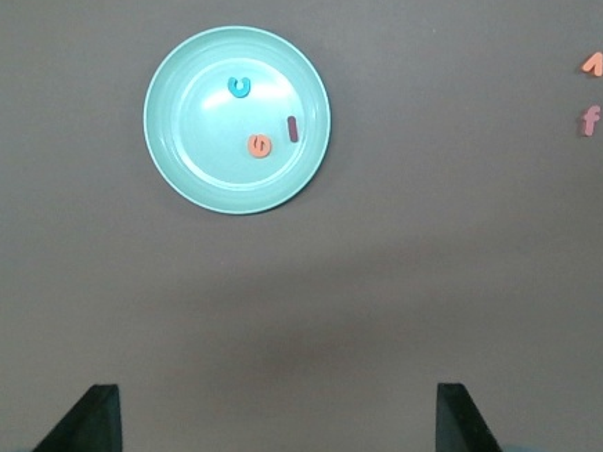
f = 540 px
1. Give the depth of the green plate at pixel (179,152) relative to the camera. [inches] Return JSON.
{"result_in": 23.0}
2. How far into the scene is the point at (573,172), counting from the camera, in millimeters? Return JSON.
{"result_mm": 588}
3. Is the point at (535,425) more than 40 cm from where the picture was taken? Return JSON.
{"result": true}
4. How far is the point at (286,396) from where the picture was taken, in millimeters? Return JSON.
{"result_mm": 634}
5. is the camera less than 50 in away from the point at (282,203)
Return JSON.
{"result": true}
